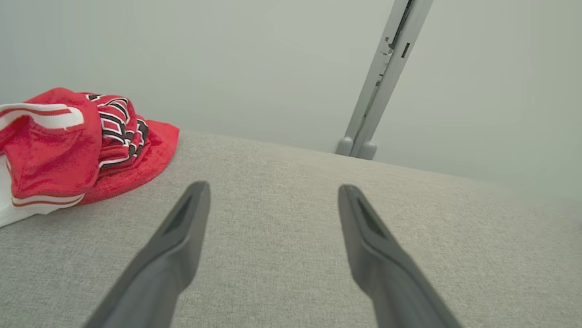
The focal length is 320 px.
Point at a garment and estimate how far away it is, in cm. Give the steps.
Pixel: (66, 148)
Edge pixels: (28, 100), (60, 208)
Size in pixels = sqrt((60 - 28)**2 + (208 - 100)**2) = 113 px
Actual size ~ 8.6 cm
Depth = focal length * actual size / size in pixels = 320 * 8.6 / 113 = 24.4 cm
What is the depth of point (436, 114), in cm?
83.7
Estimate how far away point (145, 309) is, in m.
0.07
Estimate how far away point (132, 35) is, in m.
0.71
